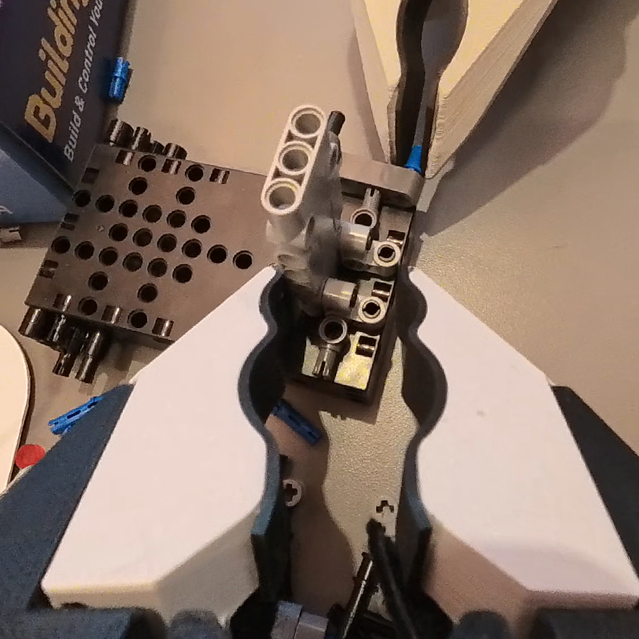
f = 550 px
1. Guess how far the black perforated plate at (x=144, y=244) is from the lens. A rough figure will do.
Close to 0.17 metres.
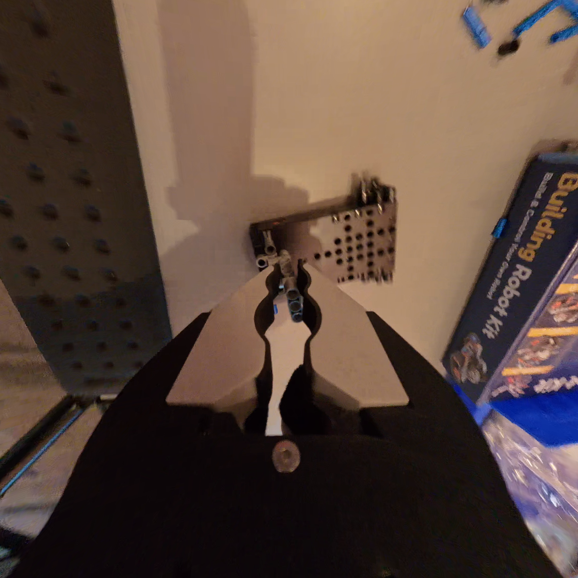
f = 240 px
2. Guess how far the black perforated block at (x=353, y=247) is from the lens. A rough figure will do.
Close to 0.18 metres.
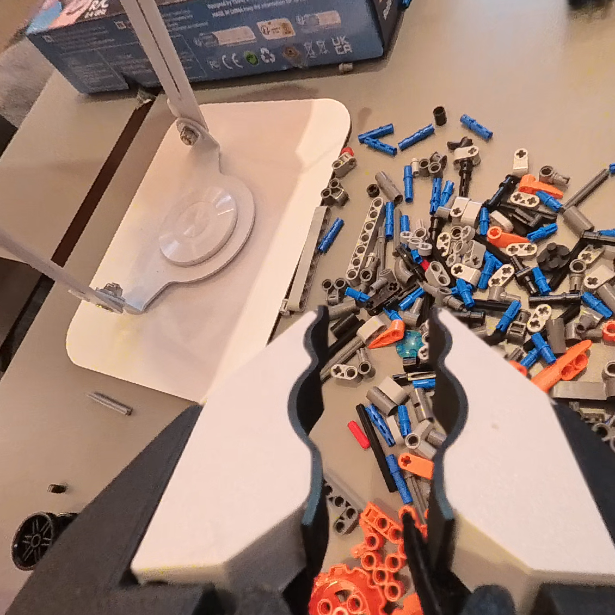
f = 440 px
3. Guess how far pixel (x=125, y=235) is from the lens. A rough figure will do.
Close to 0.37 metres.
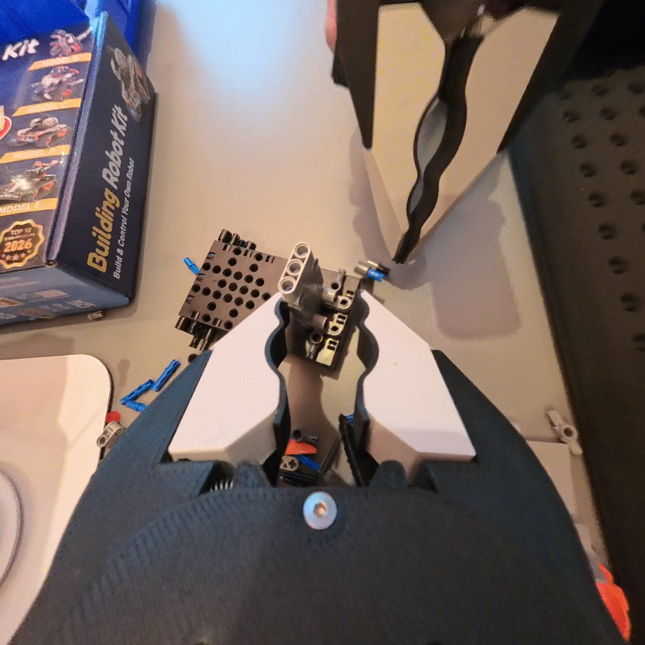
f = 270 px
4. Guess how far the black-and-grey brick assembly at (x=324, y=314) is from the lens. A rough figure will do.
Close to 0.15 metres.
